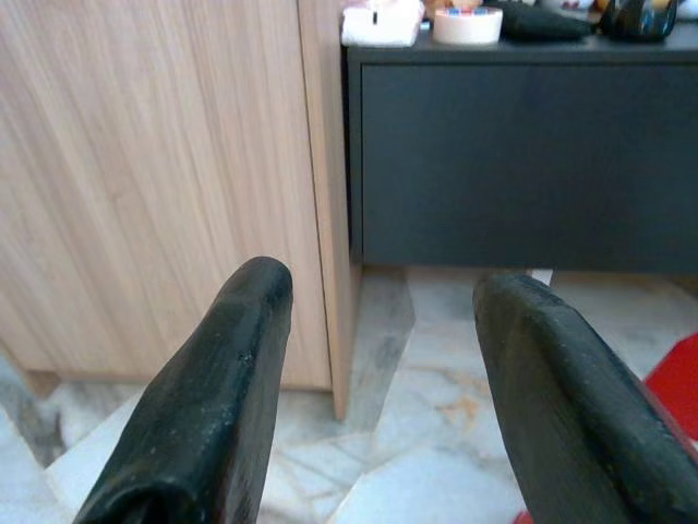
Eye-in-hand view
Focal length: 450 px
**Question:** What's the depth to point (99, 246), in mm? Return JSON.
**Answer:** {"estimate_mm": 586}

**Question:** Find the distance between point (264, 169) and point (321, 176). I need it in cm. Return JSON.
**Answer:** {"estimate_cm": 6}

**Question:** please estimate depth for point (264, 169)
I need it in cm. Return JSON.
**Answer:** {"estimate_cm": 50}

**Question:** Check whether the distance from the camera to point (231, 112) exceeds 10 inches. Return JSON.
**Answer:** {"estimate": true}

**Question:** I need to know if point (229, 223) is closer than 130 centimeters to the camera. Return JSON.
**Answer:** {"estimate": true}

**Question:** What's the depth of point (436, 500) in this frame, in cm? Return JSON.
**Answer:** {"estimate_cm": 66}

